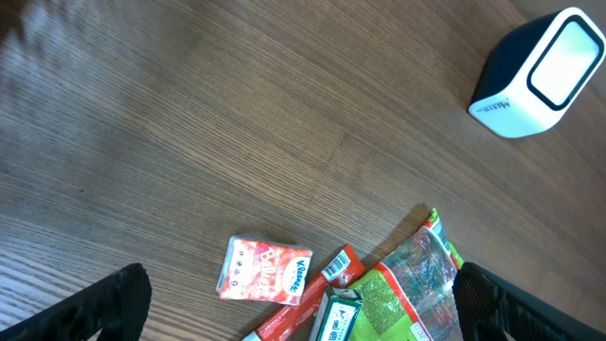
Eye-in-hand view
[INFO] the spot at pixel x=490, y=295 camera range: 7.8 cm
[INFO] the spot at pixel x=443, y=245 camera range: 34.1 cm
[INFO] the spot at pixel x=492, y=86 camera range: 35.1 cm
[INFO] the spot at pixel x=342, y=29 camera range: 32.2 cm
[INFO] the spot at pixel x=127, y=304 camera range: 8.4 cm
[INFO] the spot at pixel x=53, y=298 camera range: 23.5 cm
